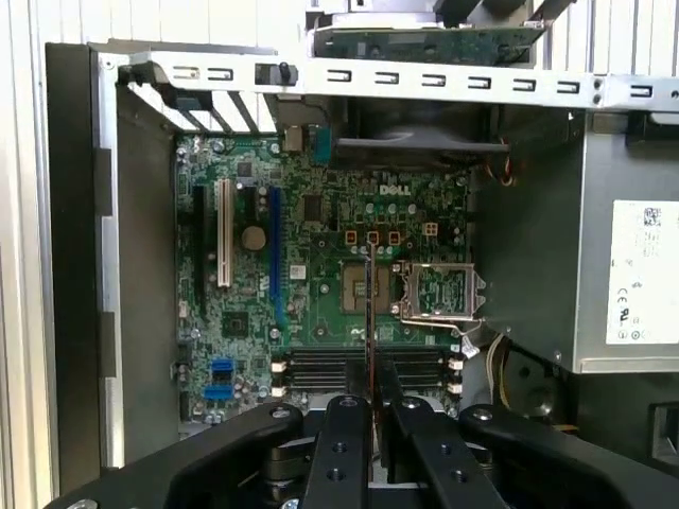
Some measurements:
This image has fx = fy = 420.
The spot at (2, 100) has a depth from the camera of thirteen inches.
Seen from the camera, the spot at (406, 214) lies further off than the spot at (516, 490) by about ten inches.
Of the spot at (179, 474) and the spot at (41, 165), the lower depth value goes to the spot at (179, 474).
Measured from the camera, the spot at (140, 132) is eleven inches away.
From the lens, the spot at (157, 71) is about seven inches away.
